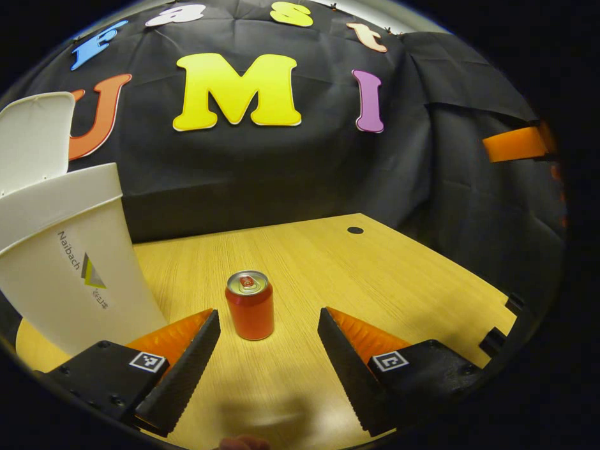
Along the camera's viewing axis, the wooden desktop at pixel (376, 270) is 40.1 cm out.
Looking at the spot at pixel (300, 272) and the red pop can at pixel (249, 305), the camera sits closer to the red pop can at pixel (249, 305).
The camera sees the spot at pixel (390, 191) at a depth of 73.8 cm.
The spot at pixel (138, 128) has a depth from the camera of 32.2 cm.
